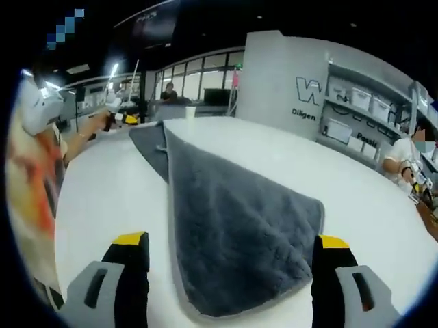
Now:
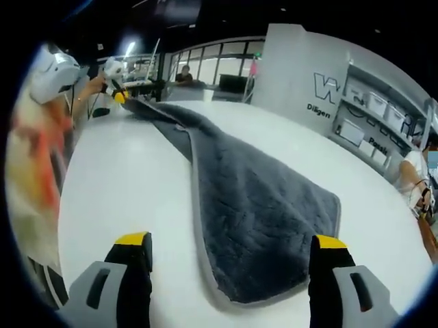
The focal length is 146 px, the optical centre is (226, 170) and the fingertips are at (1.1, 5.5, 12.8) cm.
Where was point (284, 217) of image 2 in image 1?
[256, 233]
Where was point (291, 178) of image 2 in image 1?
[269, 190]
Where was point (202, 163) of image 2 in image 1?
[177, 185]
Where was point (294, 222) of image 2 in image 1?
[266, 237]
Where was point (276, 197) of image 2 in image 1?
[249, 213]
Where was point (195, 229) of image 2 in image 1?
[170, 248]
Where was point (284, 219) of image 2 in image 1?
[256, 234]
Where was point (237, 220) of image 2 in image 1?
[209, 239]
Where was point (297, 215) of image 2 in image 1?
[270, 230]
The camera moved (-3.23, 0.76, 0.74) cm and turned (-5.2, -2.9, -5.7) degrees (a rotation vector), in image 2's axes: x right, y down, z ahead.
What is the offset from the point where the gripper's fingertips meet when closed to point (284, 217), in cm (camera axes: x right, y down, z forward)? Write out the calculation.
In image 1: (256, 233)
Lens distortion: too large to triangulate
Depth ≈ 16.4 cm
Right of the camera ≈ 7.2 cm
Down from the camera ≈ 5.9 cm
Offset = (right, down, depth) − fingertips = (7.2, 5.9, 16.4) − (1.1, 5.5, 12.8) = (6.1, 0.4, 3.6) cm
Between the fingers? no
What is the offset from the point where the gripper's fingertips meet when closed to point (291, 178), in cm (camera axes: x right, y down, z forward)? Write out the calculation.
In image 1: (269, 190)
Lens distortion: too large to triangulate
Depth ≈ 26.3 cm
Right of the camera ≈ 12.7 cm
Down from the camera ≈ 1.5 cm
Offset = (right, down, depth) − fingertips = (12.7, 1.5, 26.3) − (1.1, 5.5, 12.8) = (11.6, -4.0, 13.5) cm
Between the fingers? no
